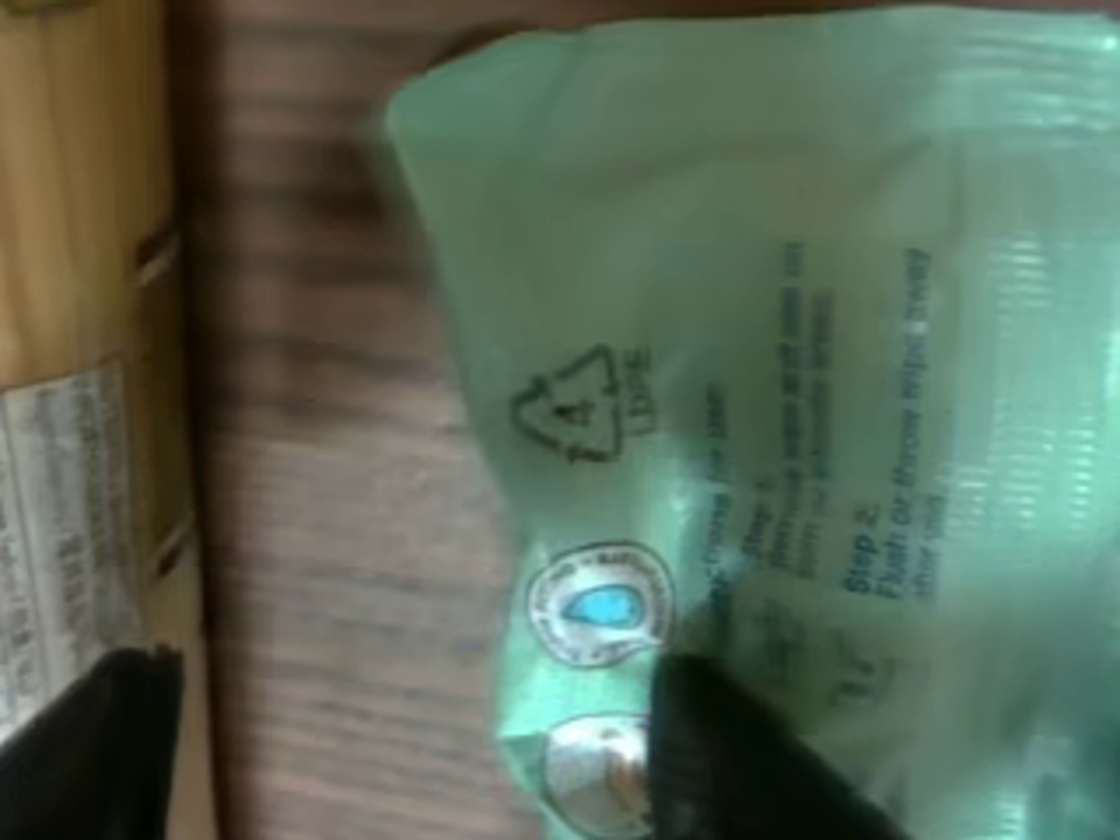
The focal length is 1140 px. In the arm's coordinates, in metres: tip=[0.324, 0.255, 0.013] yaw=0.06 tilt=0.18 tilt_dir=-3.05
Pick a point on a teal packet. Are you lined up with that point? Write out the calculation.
Teal packet: pixel (999, 320)
Where the gripper would land: (455, 553)
Gap right in the image ≈ 0.040 m
Gap up in the image ≈ 0.036 m
Image right, in the arm's axes = (cos(yaw), sin(yaw)) = (cos(0.06), sin(0.06)) = (0.998, 0.060)
Image up, in the arm's axes = (-sin(yaw), cos(yaw)) = (-0.060, 0.998)
Move = gap right · image right + gap up · image up = 0.040 · (0.998, 0.060) + 0.036 · (-0.060, 0.998) = (0.038, 0.038) m
New position = tip + move = (0.324, 0.255) + (0.038, 0.038) = (0.362, 0.293) m
Length of the move = √(0.038² + 0.038²) = 0.054 m
Lined up (within 0.02 m)? 0.054 ≥ 0.02, so no
